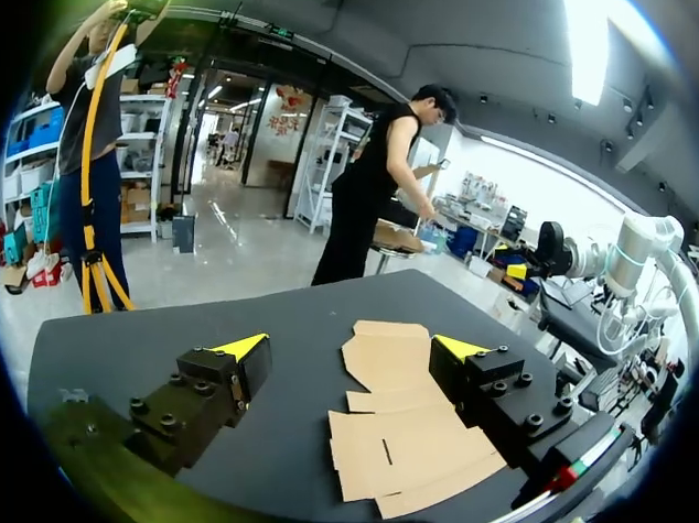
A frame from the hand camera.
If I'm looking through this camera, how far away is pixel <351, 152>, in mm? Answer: Approximately 2930mm.
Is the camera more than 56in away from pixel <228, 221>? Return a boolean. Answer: true
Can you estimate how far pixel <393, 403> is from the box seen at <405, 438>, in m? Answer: It's about 0.068m.
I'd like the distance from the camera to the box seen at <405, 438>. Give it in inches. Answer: About 10.2in from the camera.
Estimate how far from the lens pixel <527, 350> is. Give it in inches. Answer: Its depth is about 21.0in.
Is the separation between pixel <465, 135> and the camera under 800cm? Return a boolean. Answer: true
